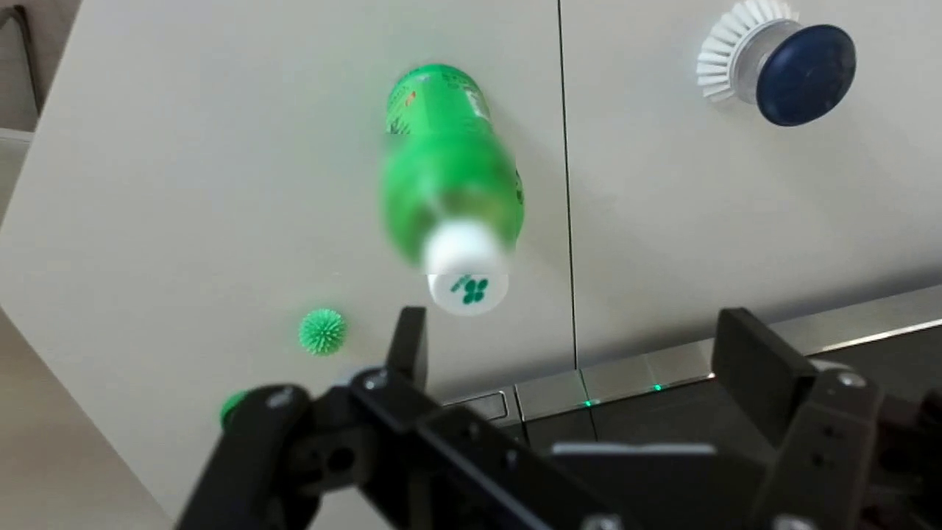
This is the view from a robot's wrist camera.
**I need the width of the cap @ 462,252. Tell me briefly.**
It measures about 1.2 inches.

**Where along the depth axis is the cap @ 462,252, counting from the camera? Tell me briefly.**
Around 7.6 inches.

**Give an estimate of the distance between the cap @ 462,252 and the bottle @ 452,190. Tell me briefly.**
Straight line: 1.3 inches.

